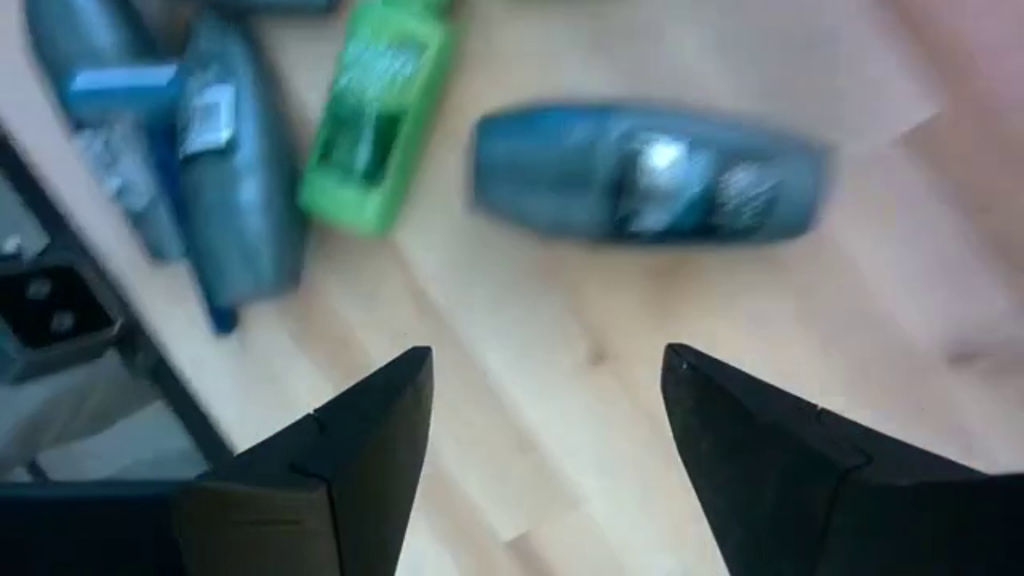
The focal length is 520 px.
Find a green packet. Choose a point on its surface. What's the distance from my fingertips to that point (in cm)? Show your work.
Where the fingertips would meet: pixel (559, 376), depth ≈ 10.9 cm
Green packet: pixel (376, 111), depth ≈ 18.1 cm
Forward = object depth − fingertip depth = 18.1 − 10.9 = 7.2 cm
Right of the fingertips ≈ -5.6 cm
Down from the fingertips ≈ -8.0 cm
Distance = √(forward² + right² + down²) = √(7.2² + (-5.6)² + (-8.0)²) = 12.1 cm
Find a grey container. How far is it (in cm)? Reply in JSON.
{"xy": [650, 173], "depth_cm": 14.4}
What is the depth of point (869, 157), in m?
0.17
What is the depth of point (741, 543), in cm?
8.8
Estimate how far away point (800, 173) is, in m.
0.14
